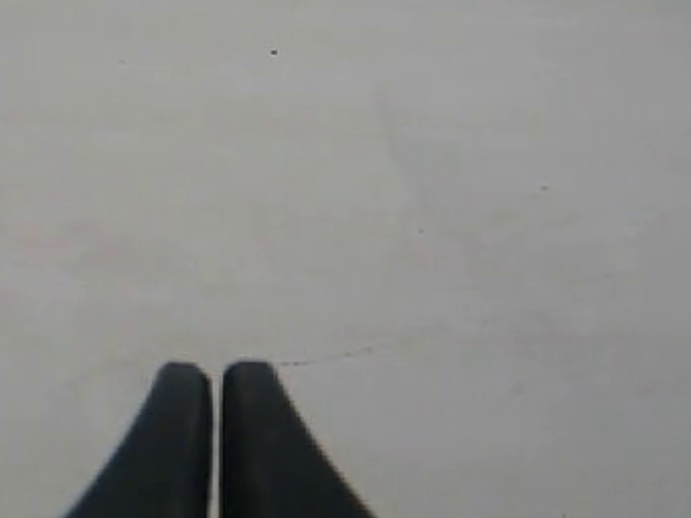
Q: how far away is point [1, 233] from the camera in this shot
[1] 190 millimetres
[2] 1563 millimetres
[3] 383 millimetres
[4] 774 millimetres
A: [3] 383 millimetres
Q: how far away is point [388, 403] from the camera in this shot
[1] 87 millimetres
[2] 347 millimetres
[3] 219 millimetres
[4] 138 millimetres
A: [2] 347 millimetres
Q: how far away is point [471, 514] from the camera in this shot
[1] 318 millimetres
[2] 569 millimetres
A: [1] 318 millimetres
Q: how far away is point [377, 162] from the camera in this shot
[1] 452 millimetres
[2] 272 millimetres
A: [1] 452 millimetres
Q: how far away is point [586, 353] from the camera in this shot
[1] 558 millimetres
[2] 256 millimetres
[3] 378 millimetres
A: [3] 378 millimetres
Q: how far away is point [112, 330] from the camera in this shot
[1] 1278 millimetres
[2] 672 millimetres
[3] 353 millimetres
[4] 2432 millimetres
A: [3] 353 millimetres
